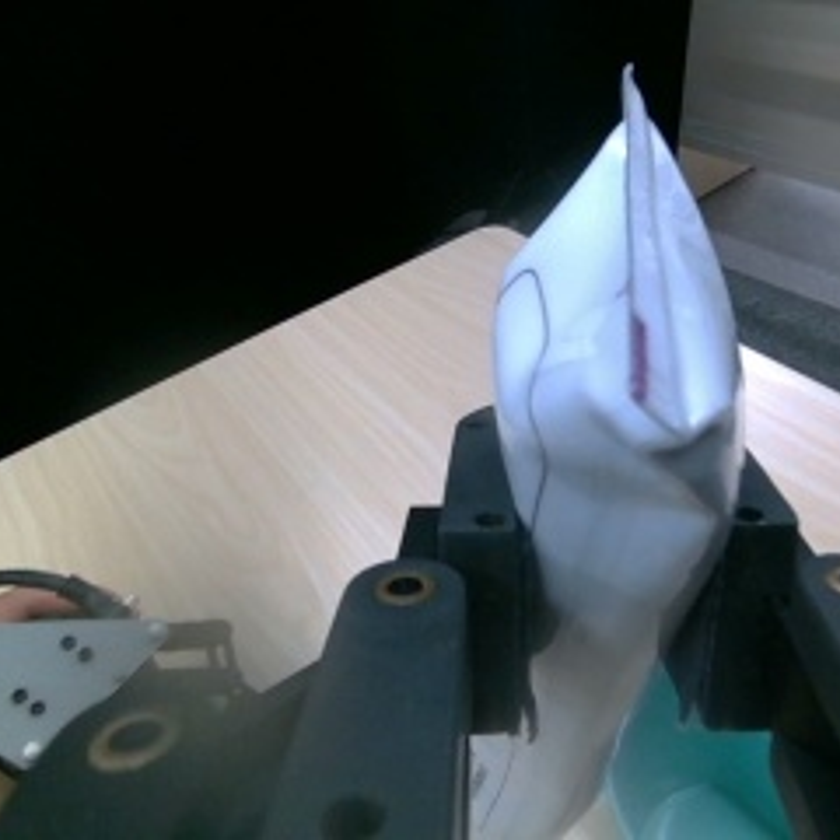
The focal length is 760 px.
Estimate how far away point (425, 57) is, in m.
1.082
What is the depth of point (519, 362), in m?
0.078
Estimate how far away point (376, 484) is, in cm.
49.3
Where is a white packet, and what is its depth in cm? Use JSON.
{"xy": [614, 330], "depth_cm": 7.0}
